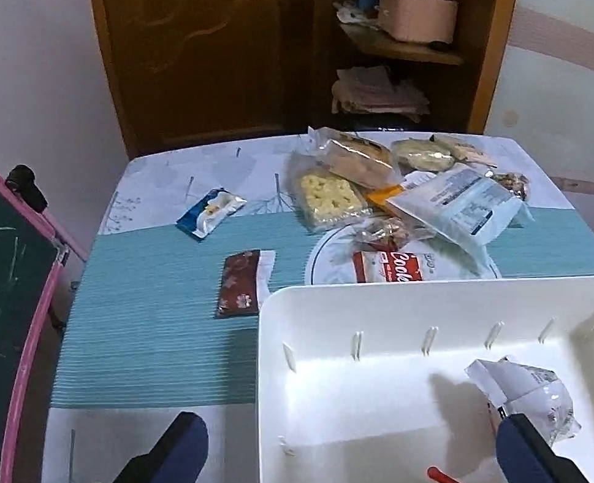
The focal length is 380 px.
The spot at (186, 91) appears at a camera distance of 1.42 meters.
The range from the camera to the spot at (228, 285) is 0.35 meters.
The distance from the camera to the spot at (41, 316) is 0.51 meters.
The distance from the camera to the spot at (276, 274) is 0.36 meters.
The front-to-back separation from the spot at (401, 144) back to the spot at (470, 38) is 0.33 meters.
